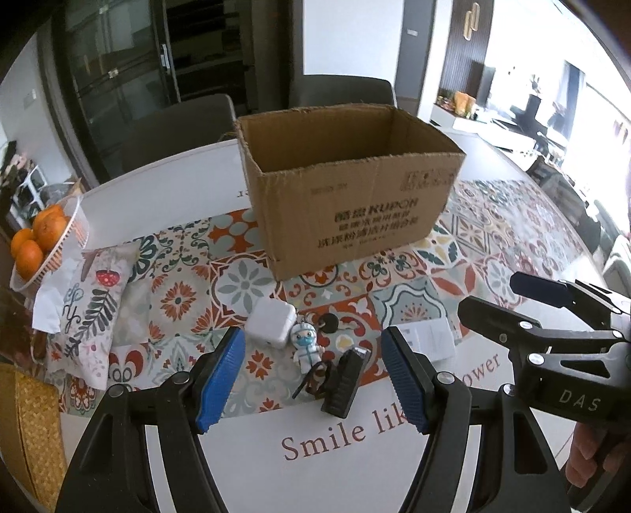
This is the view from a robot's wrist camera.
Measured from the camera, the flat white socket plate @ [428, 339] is 9.2 inches away.
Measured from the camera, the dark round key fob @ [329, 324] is 10.2 inches away.
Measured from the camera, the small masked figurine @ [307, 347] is 9.0 inches away.
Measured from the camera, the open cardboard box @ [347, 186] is 7.8 inches away.
